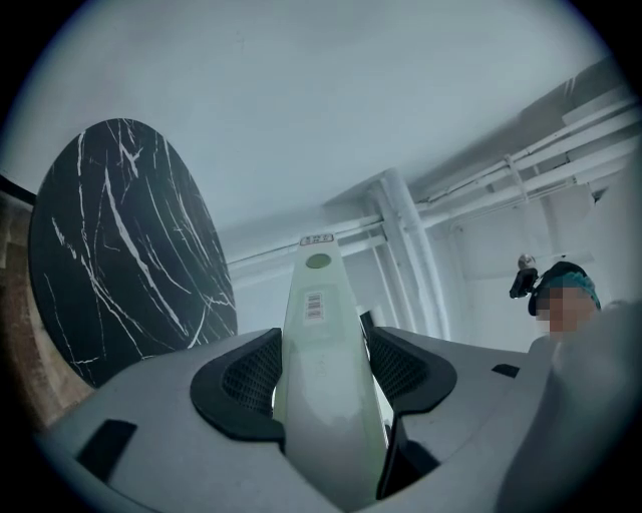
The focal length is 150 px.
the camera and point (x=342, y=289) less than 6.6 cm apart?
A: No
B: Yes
A
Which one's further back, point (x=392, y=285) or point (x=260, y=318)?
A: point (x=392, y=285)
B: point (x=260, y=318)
A
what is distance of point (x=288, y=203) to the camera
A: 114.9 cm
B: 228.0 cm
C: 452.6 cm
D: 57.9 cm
A
